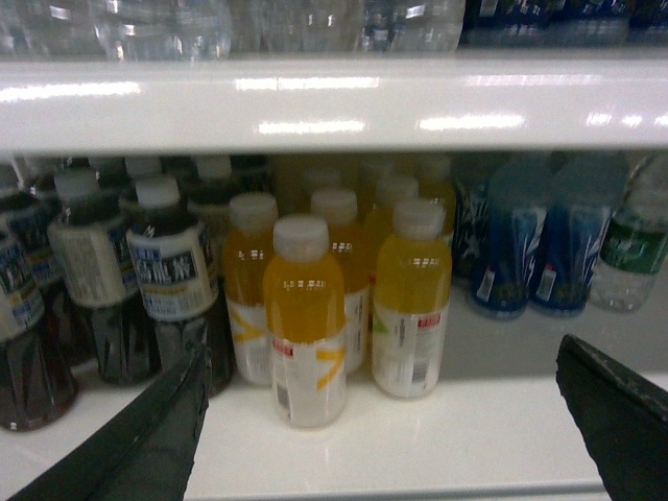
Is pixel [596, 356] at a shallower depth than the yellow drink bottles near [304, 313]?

yes

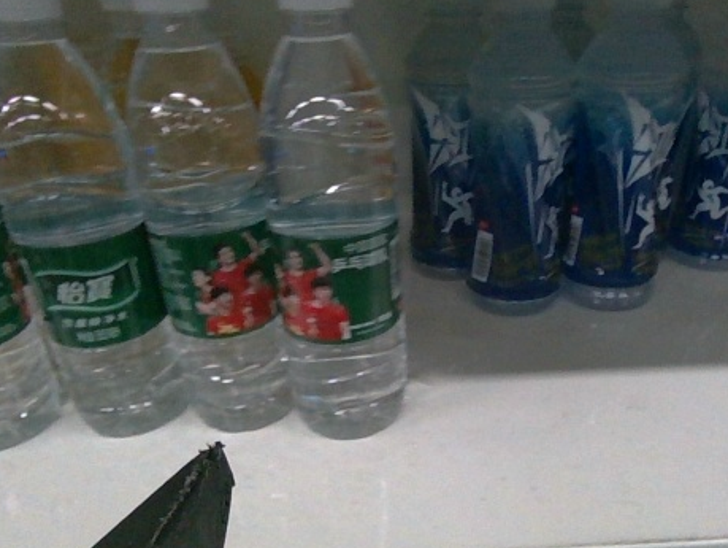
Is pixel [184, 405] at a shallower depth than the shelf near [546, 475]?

no

